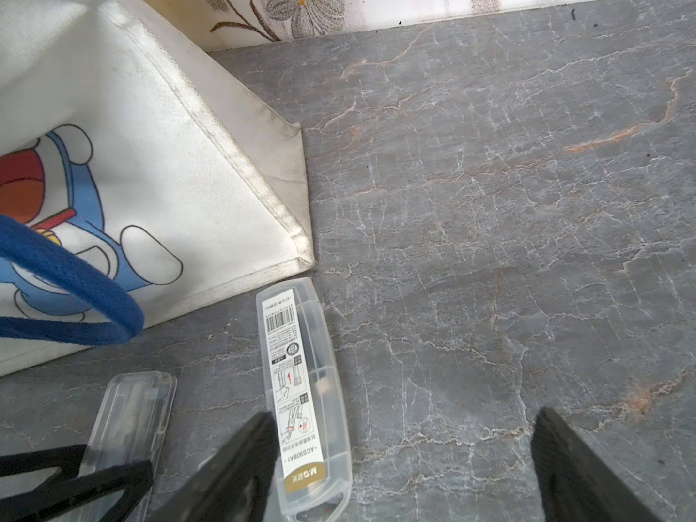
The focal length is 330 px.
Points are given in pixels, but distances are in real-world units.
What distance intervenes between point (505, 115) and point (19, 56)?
0.288m

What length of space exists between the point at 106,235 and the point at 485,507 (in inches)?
10.76

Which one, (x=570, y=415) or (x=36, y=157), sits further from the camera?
(x=36, y=157)

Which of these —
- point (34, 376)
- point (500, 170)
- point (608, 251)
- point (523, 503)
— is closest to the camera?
point (523, 503)

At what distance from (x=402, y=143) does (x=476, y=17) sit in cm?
17.0

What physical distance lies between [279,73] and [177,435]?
1.122ft

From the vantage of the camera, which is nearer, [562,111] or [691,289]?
[691,289]

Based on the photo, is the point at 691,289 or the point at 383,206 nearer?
the point at 691,289

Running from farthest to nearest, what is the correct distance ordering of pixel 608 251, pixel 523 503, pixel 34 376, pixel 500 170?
pixel 34 376 > pixel 500 170 > pixel 608 251 > pixel 523 503

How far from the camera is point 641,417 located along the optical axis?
158mm

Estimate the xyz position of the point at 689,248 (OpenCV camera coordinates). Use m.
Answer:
(0.215, -0.007, 0.176)

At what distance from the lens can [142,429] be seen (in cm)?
26.3

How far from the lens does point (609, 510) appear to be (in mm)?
57

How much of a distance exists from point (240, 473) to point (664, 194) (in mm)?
279

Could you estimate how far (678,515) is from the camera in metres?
0.140

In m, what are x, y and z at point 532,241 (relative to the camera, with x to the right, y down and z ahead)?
(0.128, -0.013, 0.211)

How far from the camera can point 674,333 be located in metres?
0.165

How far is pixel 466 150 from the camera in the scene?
0.259m

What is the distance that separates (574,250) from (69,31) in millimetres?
280

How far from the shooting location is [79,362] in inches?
12.20

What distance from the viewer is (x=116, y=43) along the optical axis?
0.512ft

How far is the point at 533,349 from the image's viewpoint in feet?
0.616

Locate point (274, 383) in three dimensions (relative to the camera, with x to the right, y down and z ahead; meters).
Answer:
(-0.045, 0.072, 0.223)
